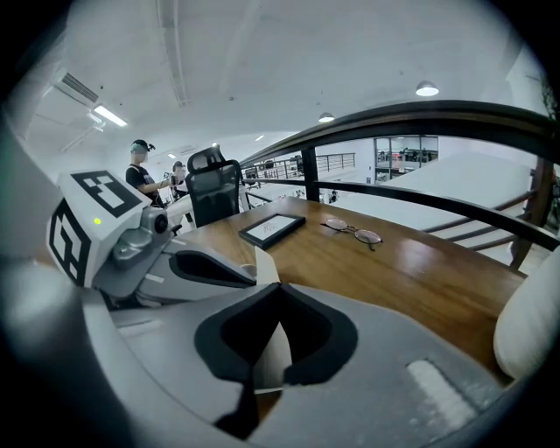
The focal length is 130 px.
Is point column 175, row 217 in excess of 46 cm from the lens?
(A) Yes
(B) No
(A) Yes

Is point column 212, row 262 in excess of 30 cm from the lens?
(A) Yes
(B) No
(B) No

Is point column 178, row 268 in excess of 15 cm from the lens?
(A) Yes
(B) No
(B) No

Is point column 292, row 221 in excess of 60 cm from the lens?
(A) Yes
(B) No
(B) No

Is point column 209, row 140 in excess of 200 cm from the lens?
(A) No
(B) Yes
(B) Yes

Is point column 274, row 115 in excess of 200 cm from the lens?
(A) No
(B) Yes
(B) Yes

